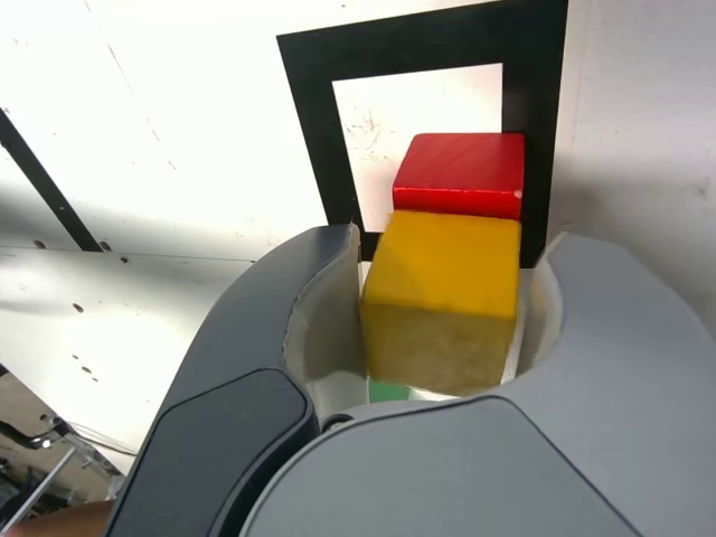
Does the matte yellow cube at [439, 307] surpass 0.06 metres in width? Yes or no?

No

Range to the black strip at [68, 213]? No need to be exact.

The depth of the black strip at [68, 213] is 0.27 metres.

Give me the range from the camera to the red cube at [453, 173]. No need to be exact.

Along the camera's viewing axis, the red cube at [453, 173] is 0.14 metres out.

